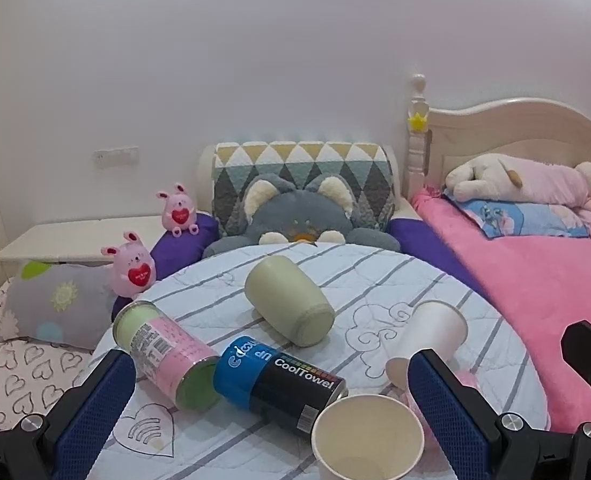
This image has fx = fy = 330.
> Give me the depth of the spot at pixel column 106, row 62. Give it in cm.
It's about 110.3 cm away.
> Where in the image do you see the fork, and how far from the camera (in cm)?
The camera can't see the fork from here.
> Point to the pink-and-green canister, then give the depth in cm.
column 164, row 354, 27.1 cm
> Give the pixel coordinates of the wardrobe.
I can't tell, because I don't see any wardrobe.
